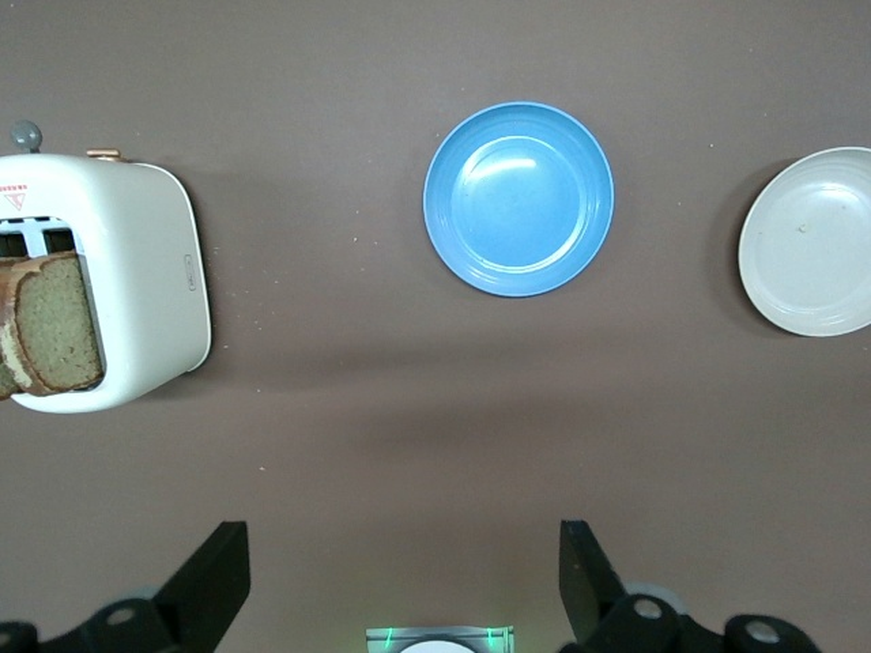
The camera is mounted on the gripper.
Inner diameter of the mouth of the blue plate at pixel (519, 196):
185 millimeters
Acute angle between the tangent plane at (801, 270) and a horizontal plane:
1°
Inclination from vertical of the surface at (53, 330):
1°
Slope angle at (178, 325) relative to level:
90°
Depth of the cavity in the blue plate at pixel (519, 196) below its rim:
14 millimeters
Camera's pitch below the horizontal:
78°
